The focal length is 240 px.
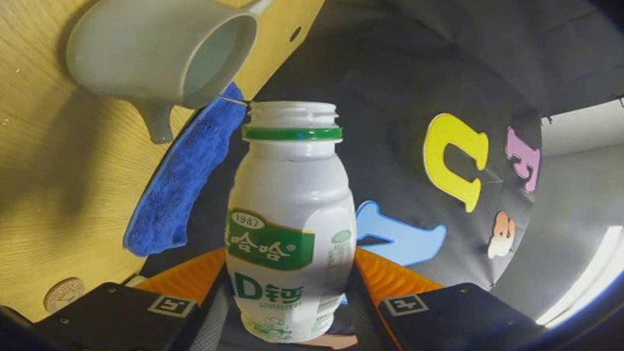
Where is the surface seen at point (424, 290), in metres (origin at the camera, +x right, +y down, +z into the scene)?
(0.055, 0.059, 0.086)

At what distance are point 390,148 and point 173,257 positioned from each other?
59.0cm

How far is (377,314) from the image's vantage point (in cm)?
7.3

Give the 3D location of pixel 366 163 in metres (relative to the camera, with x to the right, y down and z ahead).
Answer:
(0.137, -0.033, 0.586)

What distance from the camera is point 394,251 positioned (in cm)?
58.9

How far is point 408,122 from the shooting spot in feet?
1.940

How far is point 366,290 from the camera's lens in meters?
0.093

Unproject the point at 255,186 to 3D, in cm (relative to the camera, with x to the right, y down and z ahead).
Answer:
(-2.1, 0.5, 8.8)

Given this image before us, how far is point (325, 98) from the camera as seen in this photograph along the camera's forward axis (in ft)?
1.853

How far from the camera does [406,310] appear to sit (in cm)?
6.9

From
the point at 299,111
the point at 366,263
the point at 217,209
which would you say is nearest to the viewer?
the point at 299,111

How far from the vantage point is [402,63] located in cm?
58.6

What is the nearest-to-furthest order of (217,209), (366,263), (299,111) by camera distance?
(299,111), (366,263), (217,209)

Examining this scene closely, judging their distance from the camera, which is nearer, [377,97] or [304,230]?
[304,230]

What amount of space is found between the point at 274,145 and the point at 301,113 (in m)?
0.017

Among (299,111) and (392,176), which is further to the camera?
(392,176)

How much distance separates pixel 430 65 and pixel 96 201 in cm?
82.5

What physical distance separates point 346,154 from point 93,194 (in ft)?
1.725

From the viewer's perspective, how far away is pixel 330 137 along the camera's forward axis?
92 mm

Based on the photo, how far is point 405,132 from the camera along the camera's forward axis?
1.946 feet

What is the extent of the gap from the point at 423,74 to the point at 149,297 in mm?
772

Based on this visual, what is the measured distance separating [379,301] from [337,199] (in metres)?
0.054
